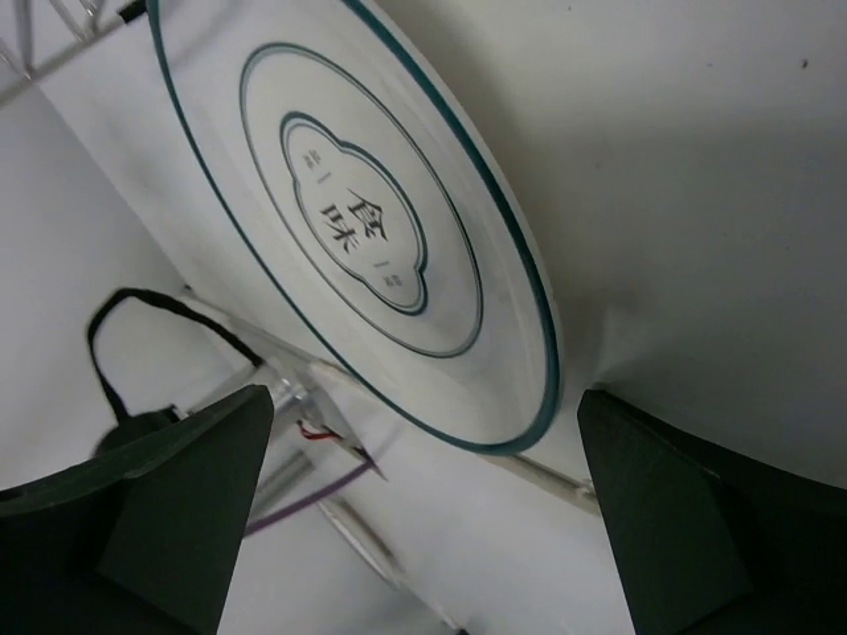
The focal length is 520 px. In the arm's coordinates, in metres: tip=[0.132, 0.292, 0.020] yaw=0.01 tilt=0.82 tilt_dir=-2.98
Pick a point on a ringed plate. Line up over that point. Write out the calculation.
Ringed plate: at (357, 225)
Spot straight below the gripper: (486, 345)
Gap right in the image ≈ -0.059 m
Gap up in the image ≈ 0.008 m
Image right, in the arm's axes = (cos(yaw), sin(yaw)) = (cos(0.01), sin(0.01)) = (1.000, 0.010)
Image up, in the arm's axes = (-sin(yaw), cos(yaw)) = (-0.010, 1.000)
Move = gap right · image right + gap up · image up = -0.059 · (1.000, 0.010) + 0.008 · (-0.010, 1.000) = (-0.059, 0.007) m
Target = tip + move = (0.132, 0.292) + (-0.059, 0.007) = (0.073, 0.299) m
Distance to move = √((-0.059)² + 0.007²) = 0.059 m
Lined up before the move (within 0.02 m)? 0.059 ≥ 0.02, so no
